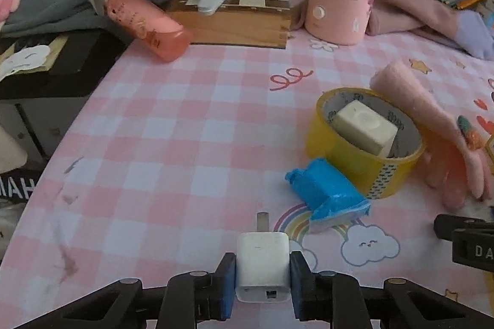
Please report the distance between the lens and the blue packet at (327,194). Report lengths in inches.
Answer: 8.0
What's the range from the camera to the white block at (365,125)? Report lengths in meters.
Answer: 0.205
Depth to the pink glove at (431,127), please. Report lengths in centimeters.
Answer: 21.3
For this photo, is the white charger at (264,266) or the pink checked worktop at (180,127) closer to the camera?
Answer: white charger
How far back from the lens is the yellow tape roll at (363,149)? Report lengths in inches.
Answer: 8.2
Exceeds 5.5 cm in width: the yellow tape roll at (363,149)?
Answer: Yes
